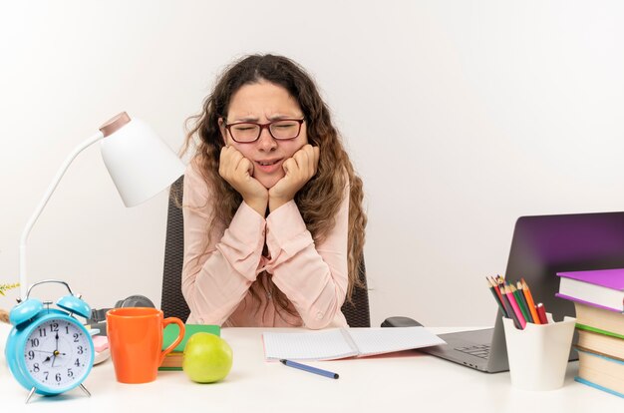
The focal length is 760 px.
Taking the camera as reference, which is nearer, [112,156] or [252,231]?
[112,156]

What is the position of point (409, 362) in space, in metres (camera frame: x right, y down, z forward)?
(0.16, 0.26, 1.28)

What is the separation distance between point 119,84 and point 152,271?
67 centimetres

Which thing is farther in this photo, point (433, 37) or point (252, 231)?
point (433, 37)

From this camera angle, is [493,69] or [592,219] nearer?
[592,219]

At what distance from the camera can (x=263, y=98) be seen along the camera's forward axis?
191 centimetres

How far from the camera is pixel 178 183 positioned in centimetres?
202

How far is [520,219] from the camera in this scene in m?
1.14

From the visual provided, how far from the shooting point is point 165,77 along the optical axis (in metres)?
2.63

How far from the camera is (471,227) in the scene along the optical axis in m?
2.78

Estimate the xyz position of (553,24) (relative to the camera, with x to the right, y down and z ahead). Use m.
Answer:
(0.88, -0.66, 2.77)

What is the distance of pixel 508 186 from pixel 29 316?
6.82ft

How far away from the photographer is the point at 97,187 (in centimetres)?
266

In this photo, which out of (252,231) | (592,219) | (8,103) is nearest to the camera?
(592,219)

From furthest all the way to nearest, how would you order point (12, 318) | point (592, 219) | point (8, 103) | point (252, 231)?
point (8, 103) > point (252, 231) > point (592, 219) > point (12, 318)

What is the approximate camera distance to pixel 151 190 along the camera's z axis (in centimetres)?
113

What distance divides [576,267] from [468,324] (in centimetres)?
166

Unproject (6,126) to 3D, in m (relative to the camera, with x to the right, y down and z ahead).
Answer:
(-1.06, -0.28, 2.62)

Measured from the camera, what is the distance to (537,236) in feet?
3.81

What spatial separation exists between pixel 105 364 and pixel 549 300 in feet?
2.39

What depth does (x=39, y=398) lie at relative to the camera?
1056 millimetres

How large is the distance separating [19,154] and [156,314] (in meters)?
1.72

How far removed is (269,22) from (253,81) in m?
0.78
